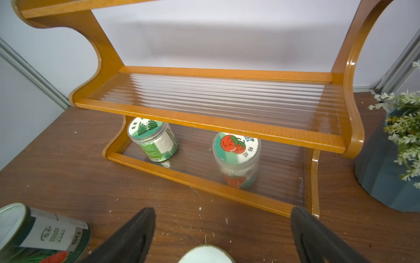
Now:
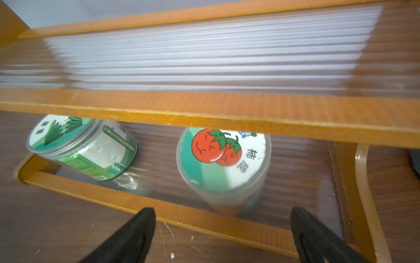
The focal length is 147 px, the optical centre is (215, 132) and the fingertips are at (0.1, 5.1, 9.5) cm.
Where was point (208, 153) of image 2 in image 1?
[229, 147]
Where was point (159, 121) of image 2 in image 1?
[213, 129]
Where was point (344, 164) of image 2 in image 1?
[308, 166]
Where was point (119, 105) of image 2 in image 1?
[198, 121]
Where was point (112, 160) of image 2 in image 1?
[166, 149]
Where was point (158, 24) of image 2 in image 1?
[206, 76]
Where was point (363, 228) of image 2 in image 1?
[310, 198]
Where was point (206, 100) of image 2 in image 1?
[233, 123]
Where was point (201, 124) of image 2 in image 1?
[230, 132]
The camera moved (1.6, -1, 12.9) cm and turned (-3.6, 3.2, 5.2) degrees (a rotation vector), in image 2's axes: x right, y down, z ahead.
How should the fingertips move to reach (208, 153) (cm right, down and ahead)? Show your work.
Same point in image 1: (229, 147)
Lens distortion: small
Corrected for the turn = (229, 147) rotated by (3.6, -3.2, -5.2) degrees = (222, 137)
Parallax in y = 137 - 153 = -16 px
Pixels from centre = 137 - 132 = 5 px
Depth = (focal length * move down - pixels from centre * move ahead) / parallax = (147 * (-1) - 5 * 12.9) / (-16) = (-147 - 64.5) / (-16) = -211.5 / (-16) = 13.2 cm
Right of the camera = (x - centre x) * depth / focal length = (208 - 215) * 13.2 / 147 = -0.6 cm
Down from the camera = (y - centre y) * depth / focal length = (153 - 132) * 13.2 / 147 = 1.9 cm
Offset = (right, down, depth) - fingertips = (-0.6, 1.9, 13.2) - (0.1, 5.1, 9.5) = (-0.7, -3.2, 3.7) cm
Between the fingers? no
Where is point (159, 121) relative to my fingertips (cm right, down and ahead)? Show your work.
Same point in image 1: (213, 129)
Lens distortion: small
Corrected for the turn = (213, 129) rotated by (3.6, -3.2, -5.2) degrees = (204, 120)
Parallax in x = 204 - 159 = 45 px
Pixels from centre = 204 - 215 = -11 px
Depth = (focal length * move right - pixels from centre * move ahead) / parallax = (147 * 1.6 - (-11) * 12.9) / 45 = (235.2 - (-141.9)) / 45 = 377.1 / 45 = 8.4 cm
Right of the camera = (x - centre x) * depth / focal length = (159 - 215) * 8.4 / 147 = -3.2 cm
Down from the camera = (y - centre y) * depth / focal length = (121 - 132) * 8.4 / 147 = -0.6 cm
Offset = (right, down, depth) - fingertips = (-3.2, -0.6, 8.4) - (0.1, 5.1, 9.5) = (-3.3, -5.7, -1.1) cm
Between the fingers? no
